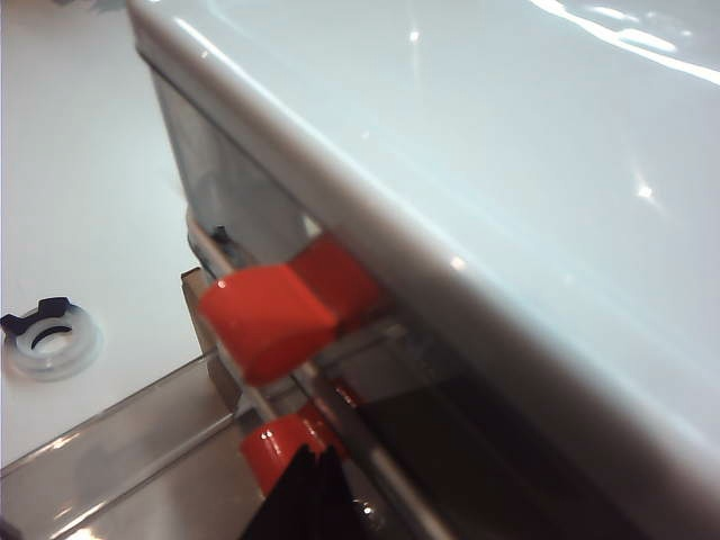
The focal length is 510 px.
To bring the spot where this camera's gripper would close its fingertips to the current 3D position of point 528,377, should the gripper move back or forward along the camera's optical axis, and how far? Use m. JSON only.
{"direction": "back", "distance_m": 0.031}

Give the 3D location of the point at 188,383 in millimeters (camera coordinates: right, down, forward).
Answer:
(-108, 70, 312)

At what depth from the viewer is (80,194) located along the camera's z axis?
0.427 metres

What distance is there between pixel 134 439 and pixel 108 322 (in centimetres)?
9.0

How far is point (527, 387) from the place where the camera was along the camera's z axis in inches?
2.59

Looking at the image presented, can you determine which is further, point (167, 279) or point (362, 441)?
point (167, 279)

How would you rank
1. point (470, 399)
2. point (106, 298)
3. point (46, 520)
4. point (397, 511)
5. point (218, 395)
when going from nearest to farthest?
point (470, 399)
point (397, 511)
point (46, 520)
point (218, 395)
point (106, 298)

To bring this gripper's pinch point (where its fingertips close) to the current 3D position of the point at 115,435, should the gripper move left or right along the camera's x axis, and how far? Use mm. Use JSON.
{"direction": "left", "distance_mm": 131}

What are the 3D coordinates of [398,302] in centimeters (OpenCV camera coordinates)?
(0.5, 0.5, 7.7)

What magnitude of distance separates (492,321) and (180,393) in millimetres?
281

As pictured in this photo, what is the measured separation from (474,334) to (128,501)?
263 millimetres

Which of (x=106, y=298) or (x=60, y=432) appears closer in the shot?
(x=60, y=432)

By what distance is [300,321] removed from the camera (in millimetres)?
79

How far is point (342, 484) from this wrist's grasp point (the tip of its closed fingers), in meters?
0.013

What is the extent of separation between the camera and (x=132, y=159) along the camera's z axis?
463mm

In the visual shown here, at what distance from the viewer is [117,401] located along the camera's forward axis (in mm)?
302

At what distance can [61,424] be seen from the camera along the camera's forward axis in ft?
0.952

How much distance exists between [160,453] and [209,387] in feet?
0.147

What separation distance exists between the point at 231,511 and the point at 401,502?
0.662 ft

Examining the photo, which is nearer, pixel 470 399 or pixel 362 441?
pixel 470 399

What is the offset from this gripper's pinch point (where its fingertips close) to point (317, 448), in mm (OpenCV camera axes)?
(-1, -1, 8)

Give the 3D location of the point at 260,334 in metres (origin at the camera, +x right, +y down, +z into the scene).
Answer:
(-0.016, 0.010, 0.076)

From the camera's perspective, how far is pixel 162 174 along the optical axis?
0.450 m

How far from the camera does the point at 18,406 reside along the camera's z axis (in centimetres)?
29.6

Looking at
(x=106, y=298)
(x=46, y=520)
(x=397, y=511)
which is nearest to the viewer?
(x=397, y=511)

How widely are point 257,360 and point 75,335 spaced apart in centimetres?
30.3

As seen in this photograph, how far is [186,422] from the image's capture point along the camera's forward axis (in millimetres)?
295
